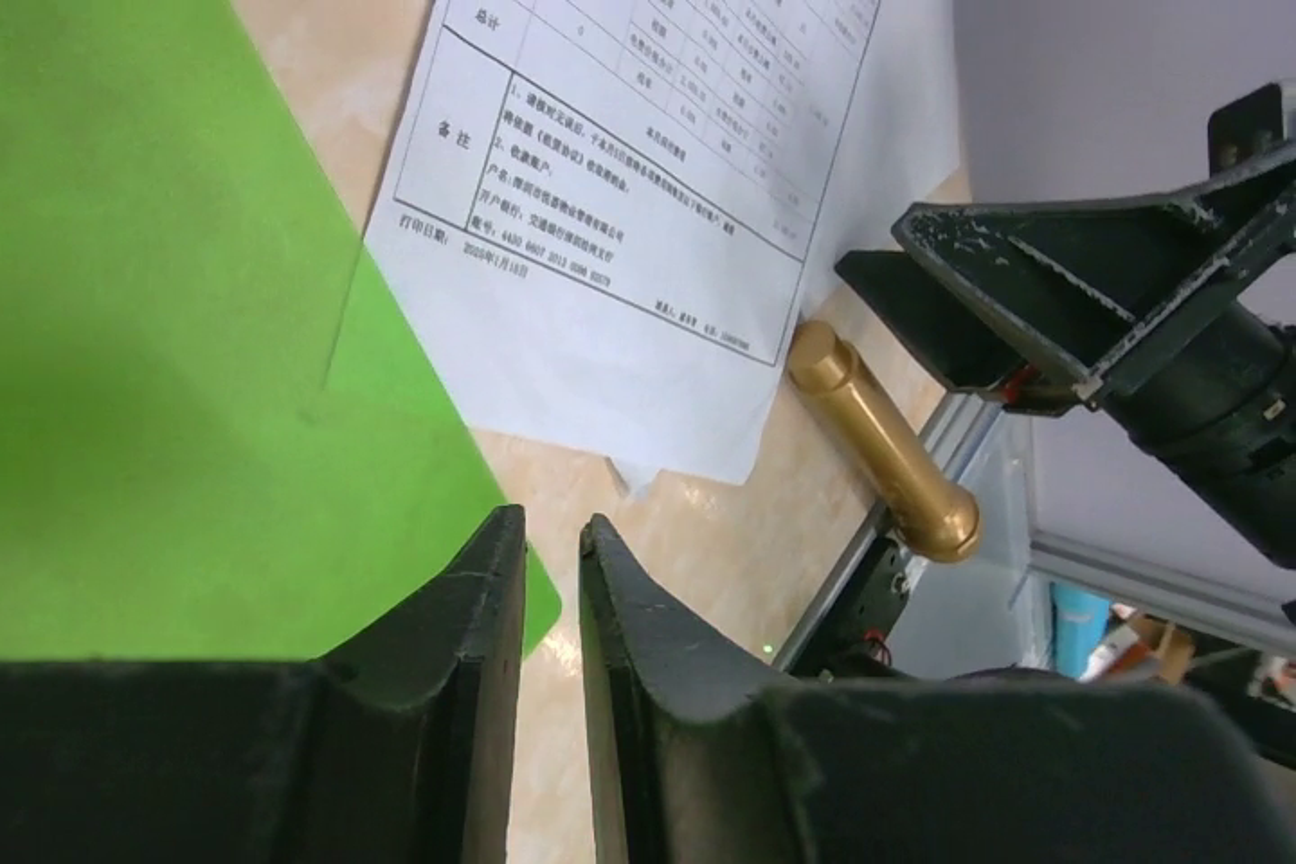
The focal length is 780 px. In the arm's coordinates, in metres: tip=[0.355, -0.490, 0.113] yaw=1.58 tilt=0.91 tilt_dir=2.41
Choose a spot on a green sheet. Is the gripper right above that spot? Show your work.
Green sheet: at (80, 476)
Spot straight below the gripper: (332, 441)
Gap right in the picture ≈ -0.062 m
Gap up in the picture ≈ 0.002 m
Picture right, in the arm's axes = (cos(yaw), sin(yaw)) = (cos(1.58), sin(1.58)) = (-0.009, 1.000)
Picture up, in the arm's axes = (-sin(yaw), cos(yaw)) = (-1.000, -0.009)
Move = gap right * picture right + gap up * picture up = -0.062 * (-0.009, 1.000) + 0.002 * (-1.000, -0.009) = (-0.001, -0.062) m
Target = tip + move = (0.355, -0.490) + (-0.001, -0.062) = (0.354, -0.552) m
Distance to move = sqrt((-0.001)^2 + (-0.062)^2) = 0.062 m
Lined up (within 0.02 m)? 0.062 >= 0.02, so no
